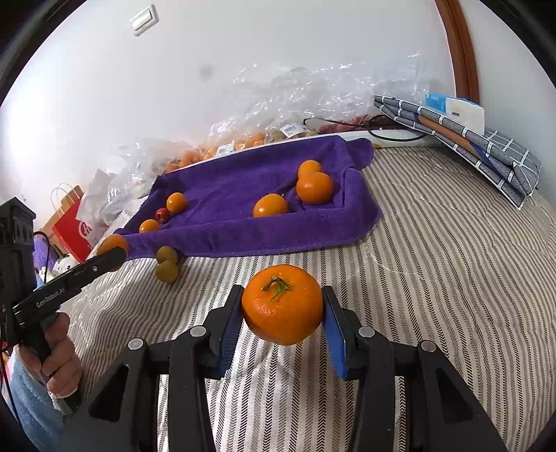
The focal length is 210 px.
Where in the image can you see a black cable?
[392,134]

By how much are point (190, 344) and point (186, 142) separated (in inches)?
22.53

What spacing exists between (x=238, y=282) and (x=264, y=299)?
0.094 metres

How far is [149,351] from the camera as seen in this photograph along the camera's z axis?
0.210 ft

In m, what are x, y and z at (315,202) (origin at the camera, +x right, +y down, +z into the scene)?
(0.035, -0.036, 0.219)

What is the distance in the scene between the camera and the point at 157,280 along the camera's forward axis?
218 mm

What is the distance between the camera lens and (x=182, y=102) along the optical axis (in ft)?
1.491

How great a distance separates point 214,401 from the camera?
107 millimetres

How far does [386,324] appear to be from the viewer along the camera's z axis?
12.3 centimetres

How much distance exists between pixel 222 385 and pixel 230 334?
0.071m

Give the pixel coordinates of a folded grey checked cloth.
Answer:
[468, 138]

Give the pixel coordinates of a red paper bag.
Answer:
(71, 226)

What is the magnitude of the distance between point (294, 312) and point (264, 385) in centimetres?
6.4

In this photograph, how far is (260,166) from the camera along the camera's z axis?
1.154 feet

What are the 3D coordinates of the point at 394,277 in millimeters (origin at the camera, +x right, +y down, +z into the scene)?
(87, 31, 147)

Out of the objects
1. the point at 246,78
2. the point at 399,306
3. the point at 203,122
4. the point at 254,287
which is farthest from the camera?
the point at 203,122

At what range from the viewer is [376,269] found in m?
0.158

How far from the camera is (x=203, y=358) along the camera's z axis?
6.6 centimetres

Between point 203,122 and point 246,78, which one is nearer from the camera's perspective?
point 246,78

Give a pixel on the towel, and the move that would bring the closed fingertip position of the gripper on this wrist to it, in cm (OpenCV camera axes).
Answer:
(236,184), offset (-7.4, -12.1, 20.3)

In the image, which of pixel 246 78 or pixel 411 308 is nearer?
pixel 411 308
